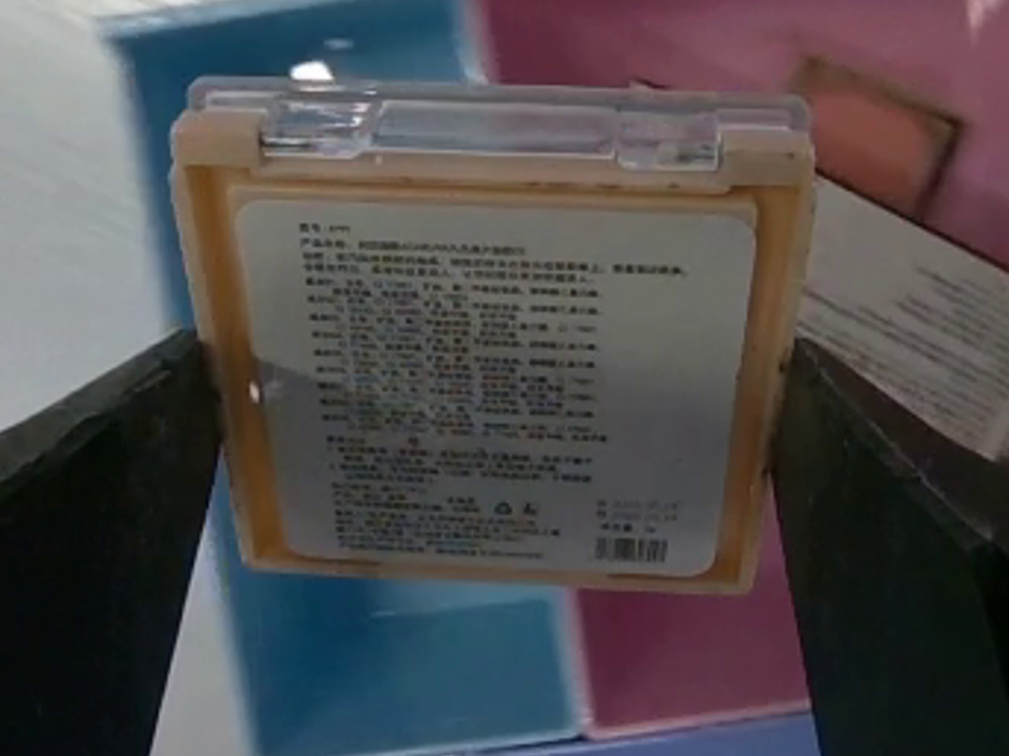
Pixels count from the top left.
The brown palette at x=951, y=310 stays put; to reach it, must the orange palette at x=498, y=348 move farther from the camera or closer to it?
farther
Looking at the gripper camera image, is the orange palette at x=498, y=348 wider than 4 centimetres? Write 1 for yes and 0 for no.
1
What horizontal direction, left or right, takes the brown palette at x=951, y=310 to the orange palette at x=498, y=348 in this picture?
left
